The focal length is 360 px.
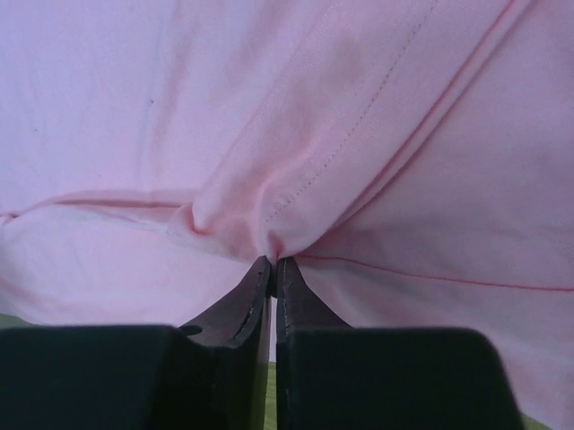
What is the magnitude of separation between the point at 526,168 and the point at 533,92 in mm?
22

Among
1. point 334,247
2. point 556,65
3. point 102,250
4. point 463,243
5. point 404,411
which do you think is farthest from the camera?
point 102,250

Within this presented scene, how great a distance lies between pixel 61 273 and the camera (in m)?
0.285

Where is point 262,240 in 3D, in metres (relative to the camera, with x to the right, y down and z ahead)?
(-0.011, 0.010, 0.155)

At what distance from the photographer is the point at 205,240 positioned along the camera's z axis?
17.0 cm

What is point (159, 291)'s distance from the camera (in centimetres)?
22.3

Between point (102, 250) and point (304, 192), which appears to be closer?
point (304, 192)

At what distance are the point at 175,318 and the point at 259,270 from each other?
12.9 cm

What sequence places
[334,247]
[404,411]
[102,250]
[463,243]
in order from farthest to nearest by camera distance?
[102,250]
[334,247]
[463,243]
[404,411]

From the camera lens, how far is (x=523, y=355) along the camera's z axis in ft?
0.416

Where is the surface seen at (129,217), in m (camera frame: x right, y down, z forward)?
(-0.092, 0.000, 0.205)

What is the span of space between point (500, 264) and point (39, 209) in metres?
0.301

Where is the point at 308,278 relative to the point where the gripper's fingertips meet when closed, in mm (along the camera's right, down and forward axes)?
(14, 7, 7)

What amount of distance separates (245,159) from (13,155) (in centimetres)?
21.6

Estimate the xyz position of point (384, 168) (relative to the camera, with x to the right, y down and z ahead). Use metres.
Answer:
(0.034, -0.017, 0.126)

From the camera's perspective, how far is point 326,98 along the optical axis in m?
0.128

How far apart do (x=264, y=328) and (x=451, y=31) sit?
0.328 feet

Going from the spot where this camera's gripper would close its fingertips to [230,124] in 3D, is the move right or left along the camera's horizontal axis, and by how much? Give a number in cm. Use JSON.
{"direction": "left", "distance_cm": 2.0}

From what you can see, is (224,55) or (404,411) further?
(224,55)

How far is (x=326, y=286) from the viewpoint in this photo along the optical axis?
0.154 meters

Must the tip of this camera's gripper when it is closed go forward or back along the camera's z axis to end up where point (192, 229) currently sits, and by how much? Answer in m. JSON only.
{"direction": "forward", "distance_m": 0.025}

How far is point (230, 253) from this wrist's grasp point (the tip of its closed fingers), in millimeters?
30

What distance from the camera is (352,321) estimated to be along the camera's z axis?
6.06 inches

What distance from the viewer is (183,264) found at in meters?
0.202

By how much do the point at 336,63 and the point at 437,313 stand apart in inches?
3.97

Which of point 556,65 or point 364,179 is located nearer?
point 556,65

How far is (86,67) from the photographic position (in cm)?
18.6
